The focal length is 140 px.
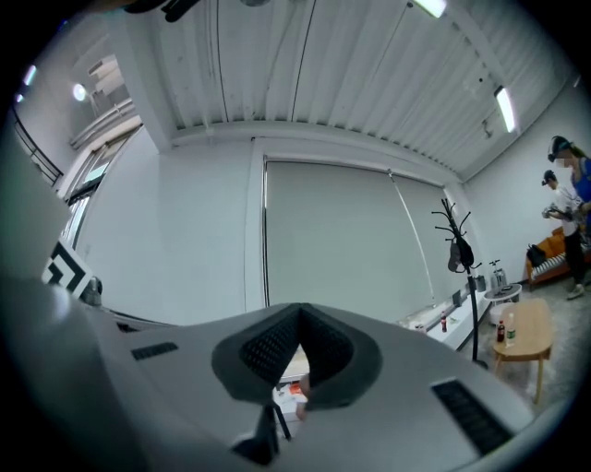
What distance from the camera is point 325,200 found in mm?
1281

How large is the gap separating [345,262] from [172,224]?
4.571 ft

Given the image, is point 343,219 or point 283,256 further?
point 343,219

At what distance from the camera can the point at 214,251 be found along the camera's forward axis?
2.732 feet

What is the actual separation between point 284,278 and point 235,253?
0.384 meters

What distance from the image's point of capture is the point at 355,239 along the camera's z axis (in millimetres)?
1184

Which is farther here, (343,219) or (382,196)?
(382,196)

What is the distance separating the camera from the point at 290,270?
3.288ft

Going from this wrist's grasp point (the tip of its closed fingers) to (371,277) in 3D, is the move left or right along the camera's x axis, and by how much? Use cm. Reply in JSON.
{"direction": "right", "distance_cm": 61.5}

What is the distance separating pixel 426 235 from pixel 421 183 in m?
1.063

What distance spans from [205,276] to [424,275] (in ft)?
6.555

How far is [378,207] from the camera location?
1.377 m

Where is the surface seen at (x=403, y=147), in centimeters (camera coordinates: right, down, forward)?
(154.7, -134.0, 159.1)

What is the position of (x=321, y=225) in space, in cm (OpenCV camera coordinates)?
(19.0, -10.1, 117.8)

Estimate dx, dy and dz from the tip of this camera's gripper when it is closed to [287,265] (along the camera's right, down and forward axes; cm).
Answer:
(-8.1, 16.0, 90.5)

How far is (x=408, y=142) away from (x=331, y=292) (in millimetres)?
2354

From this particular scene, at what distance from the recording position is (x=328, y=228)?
1.178 meters

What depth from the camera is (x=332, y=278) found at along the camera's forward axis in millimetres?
1027

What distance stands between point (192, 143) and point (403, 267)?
2.539 meters

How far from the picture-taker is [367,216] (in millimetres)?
1303

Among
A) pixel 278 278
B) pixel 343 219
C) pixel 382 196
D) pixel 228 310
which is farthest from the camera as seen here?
pixel 382 196

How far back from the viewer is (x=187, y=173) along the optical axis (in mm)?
1009

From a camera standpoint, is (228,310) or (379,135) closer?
(228,310)

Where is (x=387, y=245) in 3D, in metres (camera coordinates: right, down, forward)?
(0.850, 0.083, 1.224)

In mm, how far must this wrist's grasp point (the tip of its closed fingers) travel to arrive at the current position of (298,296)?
916

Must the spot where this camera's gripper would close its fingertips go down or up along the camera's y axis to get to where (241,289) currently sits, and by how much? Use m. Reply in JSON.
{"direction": "down", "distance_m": 0.260}

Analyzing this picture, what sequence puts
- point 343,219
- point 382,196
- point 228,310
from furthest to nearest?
point 382,196 > point 343,219 > point 228,310
